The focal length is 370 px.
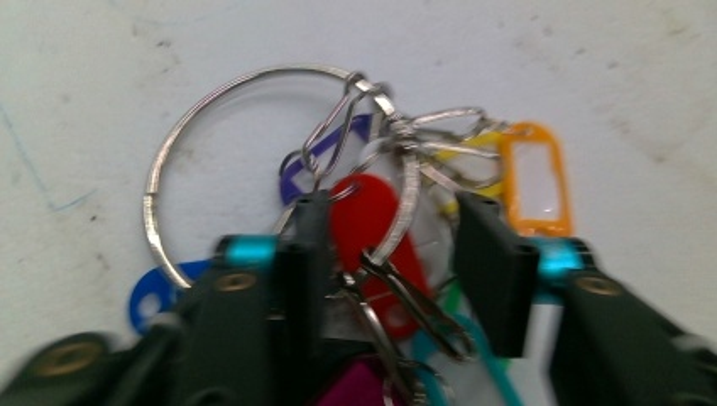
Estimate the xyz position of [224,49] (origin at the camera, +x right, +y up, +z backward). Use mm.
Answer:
(-55, 63, -150)

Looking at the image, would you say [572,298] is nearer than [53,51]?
Yes

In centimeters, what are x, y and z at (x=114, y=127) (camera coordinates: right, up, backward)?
(-8.9, 2.8, -13.3)

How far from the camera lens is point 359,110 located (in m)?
0.139

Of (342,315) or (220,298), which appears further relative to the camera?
(342,315)

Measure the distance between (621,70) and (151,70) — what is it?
0.195 m

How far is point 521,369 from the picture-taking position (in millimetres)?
104

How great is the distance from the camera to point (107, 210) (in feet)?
0.393

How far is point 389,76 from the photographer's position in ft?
0.487

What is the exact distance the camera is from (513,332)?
7.3cm

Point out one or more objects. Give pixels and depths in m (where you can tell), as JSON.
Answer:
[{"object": "red tag", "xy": [364, 224], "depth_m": 0.097}, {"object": "wire clip", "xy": [406, 296]}]

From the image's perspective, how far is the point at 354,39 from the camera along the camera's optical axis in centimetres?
15.6

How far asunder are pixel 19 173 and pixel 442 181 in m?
0.144

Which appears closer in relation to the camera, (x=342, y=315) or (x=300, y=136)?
(x=342, y=315)

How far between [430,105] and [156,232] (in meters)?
0.107

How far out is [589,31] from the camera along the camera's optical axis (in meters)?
0.165

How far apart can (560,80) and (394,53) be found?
0.070 m

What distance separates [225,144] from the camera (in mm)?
132
